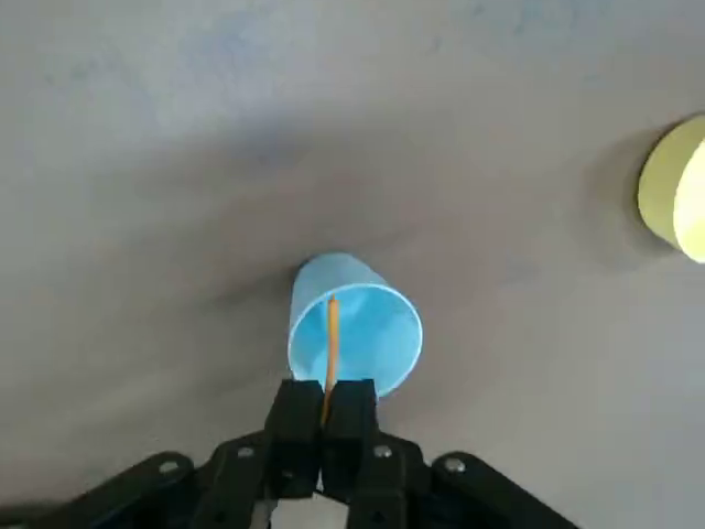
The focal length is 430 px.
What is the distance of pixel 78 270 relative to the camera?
26.7cm

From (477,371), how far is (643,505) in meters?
0.333

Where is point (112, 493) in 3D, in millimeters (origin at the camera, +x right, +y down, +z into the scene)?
(-51, 47, 88)

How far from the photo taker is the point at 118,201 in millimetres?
259

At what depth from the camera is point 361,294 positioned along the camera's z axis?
1.021 ft

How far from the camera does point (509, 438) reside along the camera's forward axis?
410 millimetres

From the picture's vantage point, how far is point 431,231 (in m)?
0.314

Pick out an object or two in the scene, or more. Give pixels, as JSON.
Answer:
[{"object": "orange stick", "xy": [333, 347]}]

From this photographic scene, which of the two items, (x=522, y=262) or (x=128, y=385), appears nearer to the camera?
(x=128, y=385)

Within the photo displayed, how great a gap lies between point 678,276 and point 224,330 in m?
0.399

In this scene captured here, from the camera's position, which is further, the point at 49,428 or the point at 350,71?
the point at 49,428

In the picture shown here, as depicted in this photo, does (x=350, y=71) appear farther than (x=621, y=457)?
No

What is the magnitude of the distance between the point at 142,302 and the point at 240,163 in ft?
0.375

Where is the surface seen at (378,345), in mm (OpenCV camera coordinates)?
(15, 50, 282)

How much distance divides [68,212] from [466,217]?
0.263m

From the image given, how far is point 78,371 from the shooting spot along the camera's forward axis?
0.291 meters

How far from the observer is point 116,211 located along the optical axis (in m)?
0.260

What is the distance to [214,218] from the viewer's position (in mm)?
275
